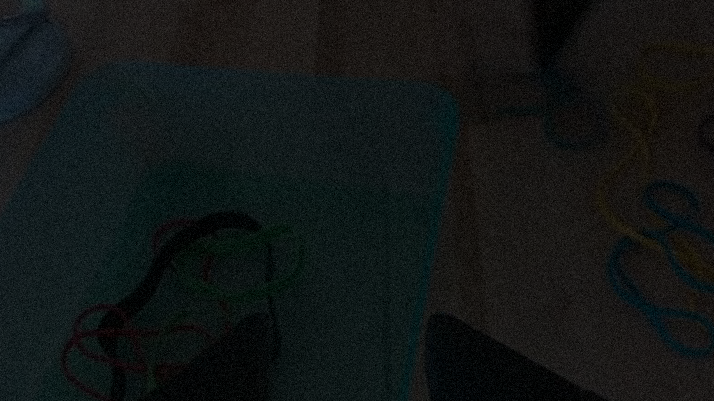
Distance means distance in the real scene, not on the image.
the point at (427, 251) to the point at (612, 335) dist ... 8.6 cm
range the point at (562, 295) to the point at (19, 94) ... 34.6 cm
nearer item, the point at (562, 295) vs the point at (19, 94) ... the point at (562, 295)
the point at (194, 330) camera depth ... 27.3 cm
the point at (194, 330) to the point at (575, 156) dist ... 21.3 cm
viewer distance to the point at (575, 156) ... 32.2 cm
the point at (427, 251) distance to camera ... 27.8 cm
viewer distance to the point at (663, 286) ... 27.6 cm
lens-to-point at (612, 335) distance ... 26.4 cm
